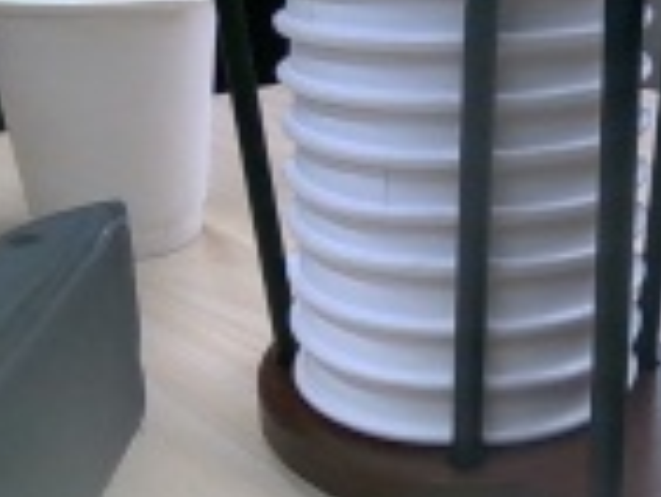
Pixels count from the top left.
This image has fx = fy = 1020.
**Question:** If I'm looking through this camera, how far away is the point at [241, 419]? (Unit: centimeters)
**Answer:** 26.8 centimeters

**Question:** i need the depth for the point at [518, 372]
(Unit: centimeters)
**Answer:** 21.9 centimeters

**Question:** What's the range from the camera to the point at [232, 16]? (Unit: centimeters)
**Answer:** 24.3 centimeters

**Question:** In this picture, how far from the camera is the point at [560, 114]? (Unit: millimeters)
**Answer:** 202 millimeters

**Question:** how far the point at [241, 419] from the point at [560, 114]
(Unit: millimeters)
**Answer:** 118 millimeters

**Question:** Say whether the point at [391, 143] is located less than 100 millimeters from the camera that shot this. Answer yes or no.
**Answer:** No

